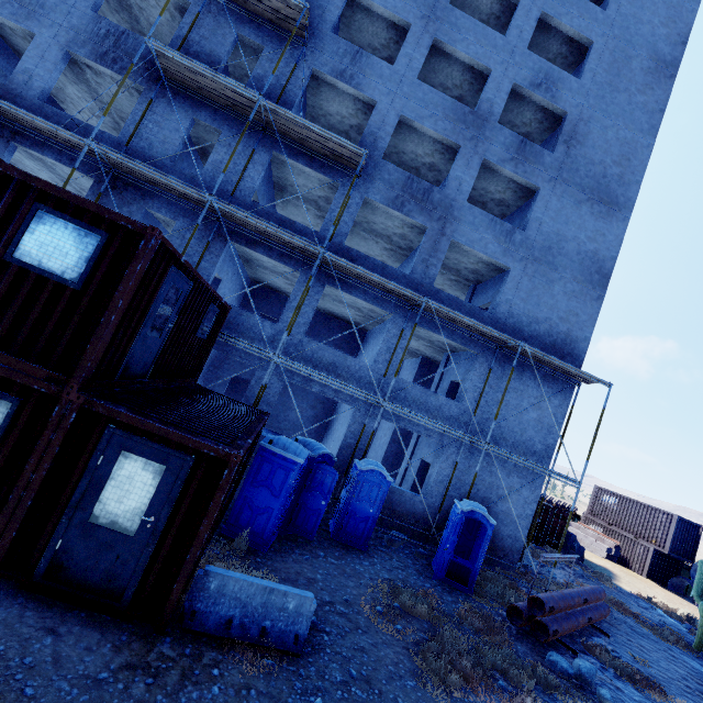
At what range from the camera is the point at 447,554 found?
10430mm

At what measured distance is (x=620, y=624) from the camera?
1337cm

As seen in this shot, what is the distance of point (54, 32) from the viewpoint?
12.8 metres

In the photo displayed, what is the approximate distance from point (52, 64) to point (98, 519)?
654 inches

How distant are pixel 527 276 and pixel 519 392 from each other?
5.02 meters

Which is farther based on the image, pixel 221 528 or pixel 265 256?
pixel 265 256

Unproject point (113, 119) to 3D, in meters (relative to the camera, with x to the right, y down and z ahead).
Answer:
(-11.79, -11.51, 17.42)

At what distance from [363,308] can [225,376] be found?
942cm

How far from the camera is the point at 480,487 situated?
14180mm

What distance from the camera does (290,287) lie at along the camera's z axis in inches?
736

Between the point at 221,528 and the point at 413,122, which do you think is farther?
the point at 413,122

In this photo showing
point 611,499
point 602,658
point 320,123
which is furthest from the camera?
point 611,499

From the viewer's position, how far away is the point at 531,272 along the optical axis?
598 inches

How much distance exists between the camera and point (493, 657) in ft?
24.4

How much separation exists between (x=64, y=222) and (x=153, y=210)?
9.07 meters

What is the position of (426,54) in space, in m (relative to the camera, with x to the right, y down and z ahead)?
(3.24, -12.78, 15.12)

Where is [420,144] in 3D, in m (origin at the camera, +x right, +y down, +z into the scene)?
(3.23, -9.76, 16.56)

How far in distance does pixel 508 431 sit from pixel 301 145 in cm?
1414

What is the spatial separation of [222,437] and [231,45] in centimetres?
1591

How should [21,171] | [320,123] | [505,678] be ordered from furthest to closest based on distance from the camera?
[320,123]
[505,678]
[21,171]

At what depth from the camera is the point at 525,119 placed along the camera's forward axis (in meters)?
17.7

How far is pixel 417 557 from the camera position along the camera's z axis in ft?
38.5

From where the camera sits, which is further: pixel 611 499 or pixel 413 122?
pixel 611 499
